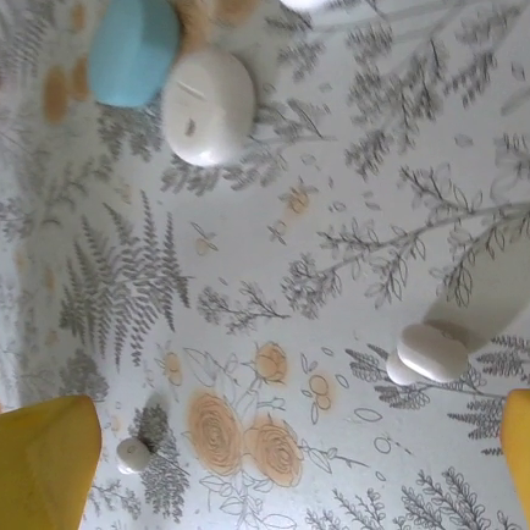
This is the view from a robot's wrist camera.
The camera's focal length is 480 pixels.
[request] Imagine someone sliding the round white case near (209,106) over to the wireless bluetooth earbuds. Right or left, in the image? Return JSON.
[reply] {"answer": "right"}
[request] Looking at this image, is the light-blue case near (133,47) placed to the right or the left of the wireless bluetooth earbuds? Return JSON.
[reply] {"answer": "left"}
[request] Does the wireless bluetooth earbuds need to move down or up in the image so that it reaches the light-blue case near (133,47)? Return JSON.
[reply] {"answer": "up"}
